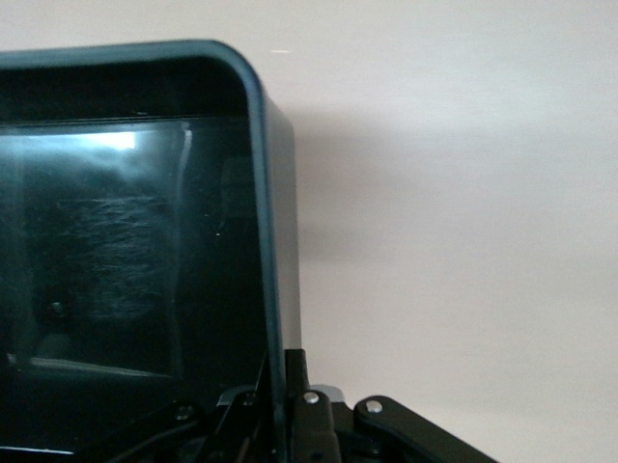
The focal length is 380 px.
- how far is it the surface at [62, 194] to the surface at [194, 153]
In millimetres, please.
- 95 mm.
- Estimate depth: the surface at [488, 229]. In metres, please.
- 0.324 m.
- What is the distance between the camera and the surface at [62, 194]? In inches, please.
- 9.5 in.
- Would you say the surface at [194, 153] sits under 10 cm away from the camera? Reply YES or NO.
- NO.
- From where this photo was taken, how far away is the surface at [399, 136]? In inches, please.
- 12.3 in.
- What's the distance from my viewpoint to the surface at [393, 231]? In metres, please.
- 0.335 m.
